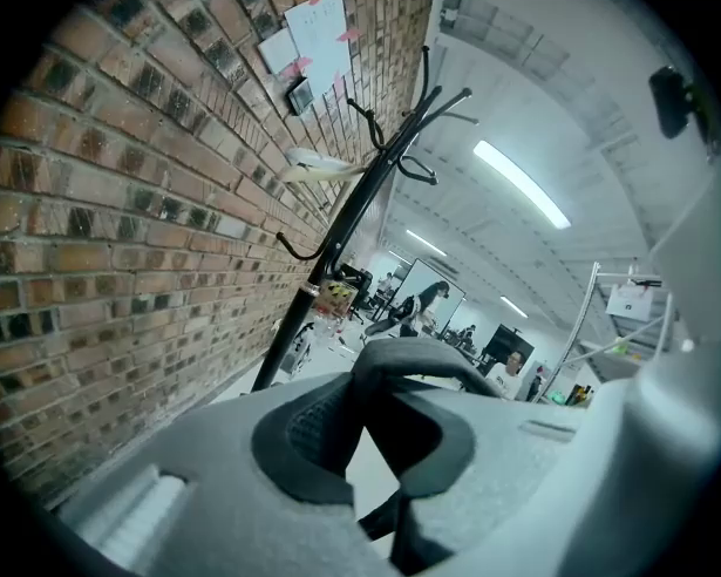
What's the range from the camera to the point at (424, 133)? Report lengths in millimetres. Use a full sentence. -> The point at (424, 133) has a depth from the camera of 1680mm.
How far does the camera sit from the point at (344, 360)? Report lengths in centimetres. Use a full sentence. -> The estimated depth of the point at (344, 360) from the camera is 213.9cm.
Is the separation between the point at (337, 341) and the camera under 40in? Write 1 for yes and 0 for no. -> 0
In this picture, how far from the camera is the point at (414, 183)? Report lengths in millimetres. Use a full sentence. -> The camera is separated from the point at (414, 183) by 2839mm.
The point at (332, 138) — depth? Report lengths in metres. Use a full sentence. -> The point at (332, 138) lies at roughly 0.607m from the camera.
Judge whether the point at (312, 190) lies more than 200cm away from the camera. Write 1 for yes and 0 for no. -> 0
